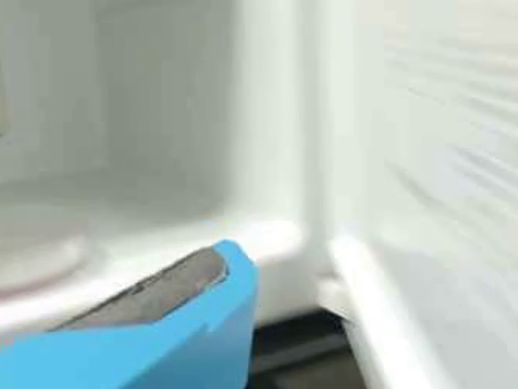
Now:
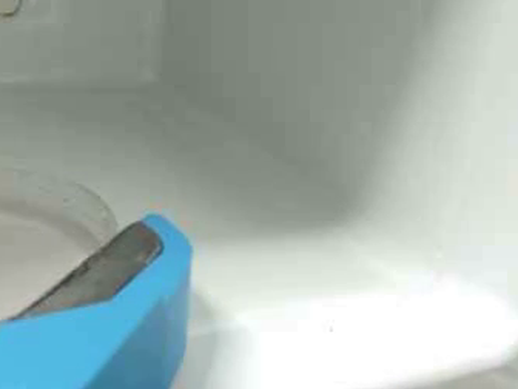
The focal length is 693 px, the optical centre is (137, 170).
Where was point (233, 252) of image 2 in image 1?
[143, 233]
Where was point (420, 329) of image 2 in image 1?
[244, 241]
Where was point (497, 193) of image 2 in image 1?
[272, 163]
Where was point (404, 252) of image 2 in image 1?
[243, 216]
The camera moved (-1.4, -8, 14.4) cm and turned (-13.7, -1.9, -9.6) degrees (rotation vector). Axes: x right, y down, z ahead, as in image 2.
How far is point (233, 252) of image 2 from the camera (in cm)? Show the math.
In image 1: (143, 233)
Lens distortion: small
Corrected for the turn = (143, 233) rotated by (13.7, 1.9, 9.6) degrees = (169, 69)
Shift in y = 69 - 252 = -183 px
Pixels from centre = 69 - 170 = -101 px
Depth = (focal length * move down - pixels from centre * move ahead) / shift = (693 * (-8) - (-101) * 14.4) / (-183) = (-5544 - (-1454.4)) / (-183) = -4089.6 / (-183) = 22.3 cm
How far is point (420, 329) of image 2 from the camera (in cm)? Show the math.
In image 1: (244, 241)
Lens distortion: small
Corrected for the turn = (244, 241) rotated by (13.7, 1.9, 9.6) degrees = (268, 94)
Shift in y = 94 - 329 = -235 px
Pixels from centre = 94 - 170 = -76 px
Depth = (focal length * move down - pixels from centre * move ahead) / shift = (693 * (-8) - (-76) * 14.4) / (-235) = (-5544 - (-1094.4)) / (-235) = -4449.6 / (-235) = 18.9 cm
